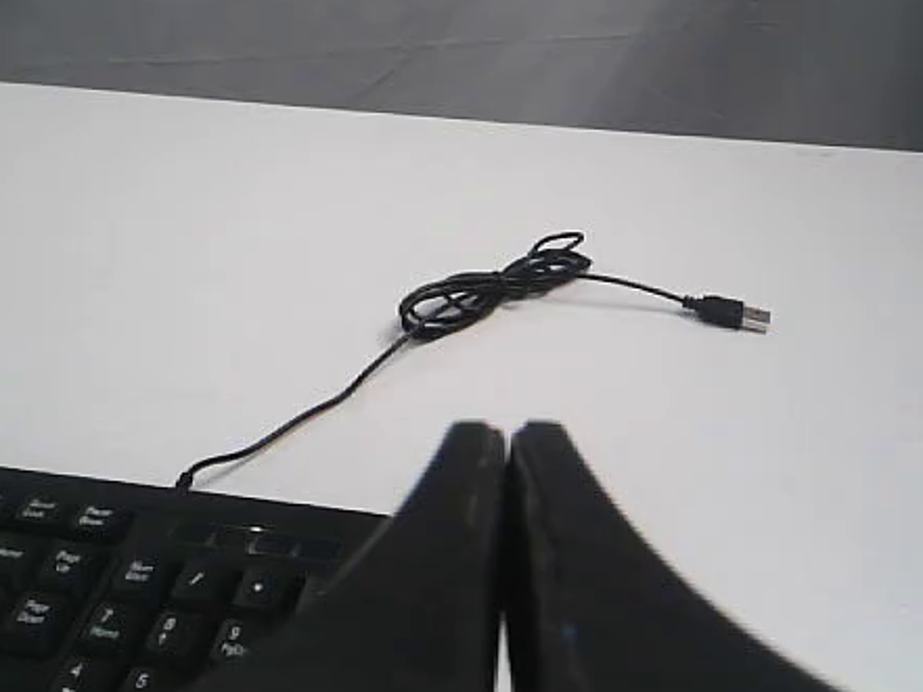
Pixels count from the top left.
- forward gap from the gripper tips along the gripper's axis to the keyboard at pixel 13,611: 15.4 cm
- in-plane offset from the gripper's centerline to the keyboard at pixel 13,611: Left 14.1 cm / down 13.1 cm
